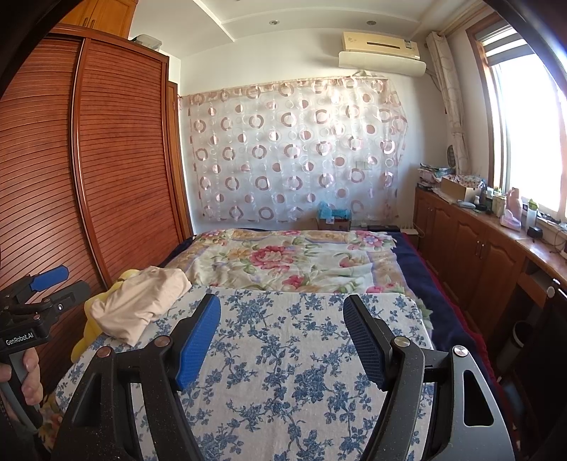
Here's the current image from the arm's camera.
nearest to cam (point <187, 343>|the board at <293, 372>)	Point <187, 343>.
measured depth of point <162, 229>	1197 mm.
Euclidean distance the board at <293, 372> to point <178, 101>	2653 mm.
